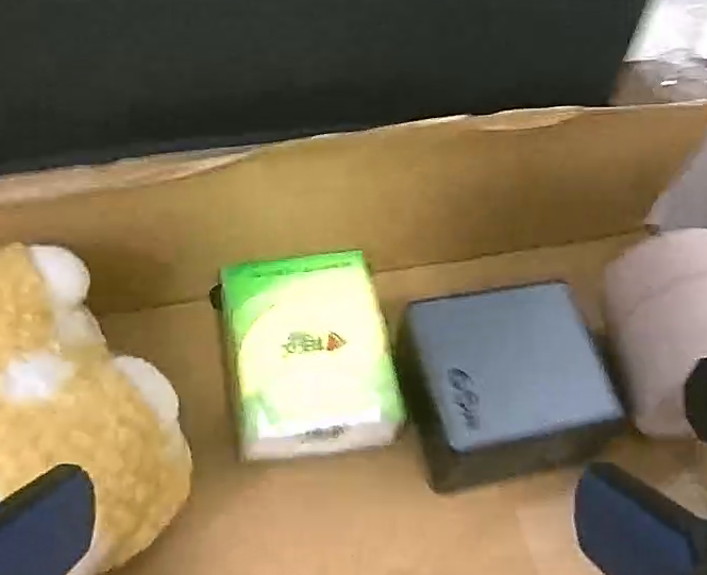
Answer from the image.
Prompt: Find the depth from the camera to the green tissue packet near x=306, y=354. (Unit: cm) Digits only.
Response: 24.3

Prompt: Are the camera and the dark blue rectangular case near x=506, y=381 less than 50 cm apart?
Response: yep

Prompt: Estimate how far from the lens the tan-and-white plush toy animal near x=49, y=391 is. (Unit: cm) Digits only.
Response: 18.8

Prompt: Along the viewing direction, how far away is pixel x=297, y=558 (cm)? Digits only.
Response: 22.5

